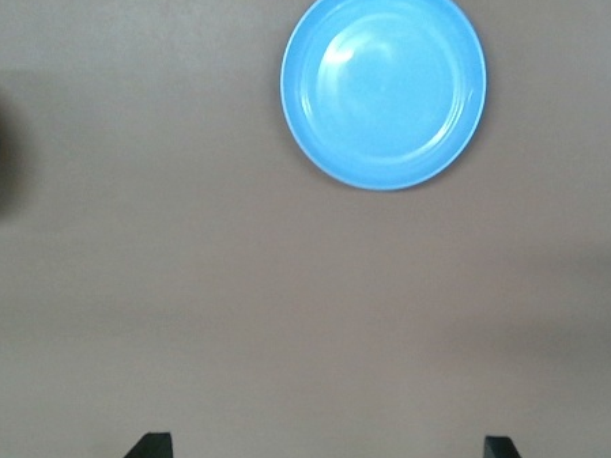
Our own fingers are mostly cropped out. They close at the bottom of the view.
### Do we move right or left to line up with the light-blue plate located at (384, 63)?
1: right
2: left
1: right

### gripper pushed 50 cm where it points... still short of the light-blue plate?
1: Yes
2: No
2: No

